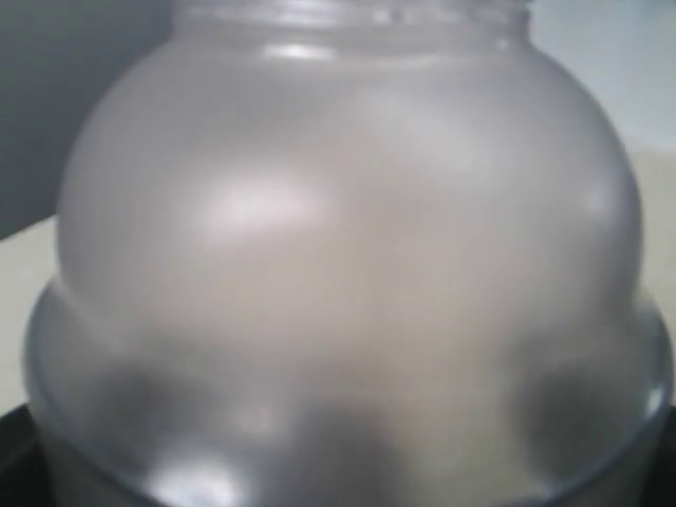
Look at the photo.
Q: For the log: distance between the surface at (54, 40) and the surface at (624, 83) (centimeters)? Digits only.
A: 92.6
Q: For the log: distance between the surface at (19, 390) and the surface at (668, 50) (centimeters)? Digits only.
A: 122.0
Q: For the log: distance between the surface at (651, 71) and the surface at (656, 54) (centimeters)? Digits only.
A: 11.4
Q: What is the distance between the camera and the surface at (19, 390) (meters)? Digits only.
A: 0.396
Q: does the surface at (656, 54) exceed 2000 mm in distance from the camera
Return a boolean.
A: False
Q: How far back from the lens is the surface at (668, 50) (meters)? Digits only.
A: 1.055
